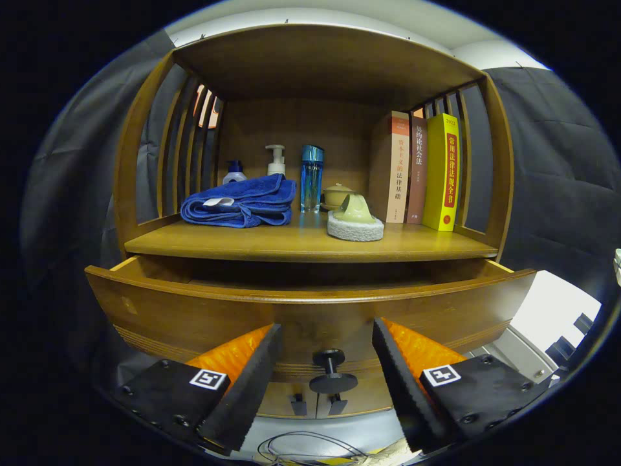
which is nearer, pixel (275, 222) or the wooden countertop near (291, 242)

The wooden countertop near (291, 242).

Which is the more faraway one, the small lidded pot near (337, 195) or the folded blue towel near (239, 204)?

The small lidded pot.

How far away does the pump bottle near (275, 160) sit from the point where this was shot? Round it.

50 centimeters.

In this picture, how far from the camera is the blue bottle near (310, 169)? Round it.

49 centimeters.

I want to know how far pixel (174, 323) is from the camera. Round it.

13 centimeters.

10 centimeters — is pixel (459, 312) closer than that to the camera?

No.

